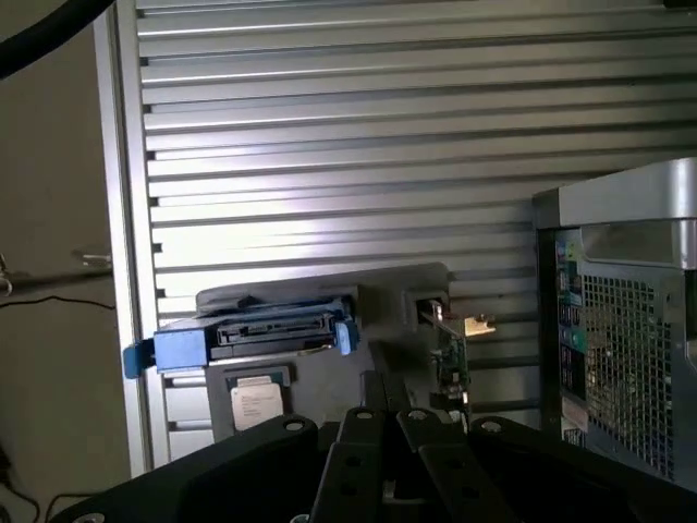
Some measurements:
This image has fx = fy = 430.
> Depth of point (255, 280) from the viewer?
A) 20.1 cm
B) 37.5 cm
B
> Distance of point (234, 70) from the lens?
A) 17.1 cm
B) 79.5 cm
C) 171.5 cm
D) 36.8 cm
D
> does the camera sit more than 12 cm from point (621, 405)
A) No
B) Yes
B
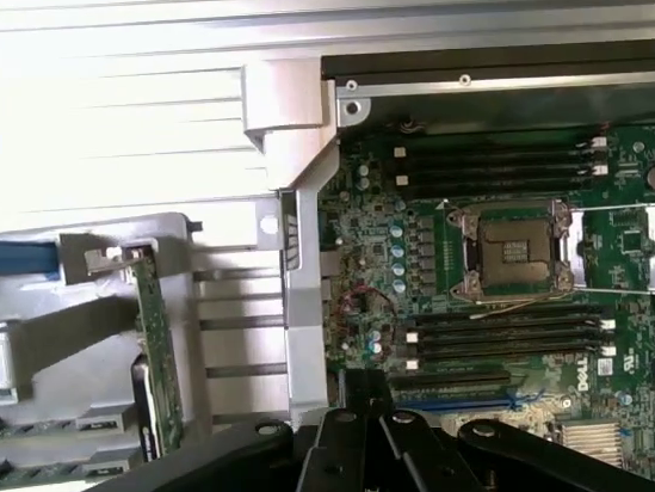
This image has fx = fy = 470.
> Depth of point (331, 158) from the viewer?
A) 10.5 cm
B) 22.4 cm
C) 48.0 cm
B
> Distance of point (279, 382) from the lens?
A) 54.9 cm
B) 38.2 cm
B
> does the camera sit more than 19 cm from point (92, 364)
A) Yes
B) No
A
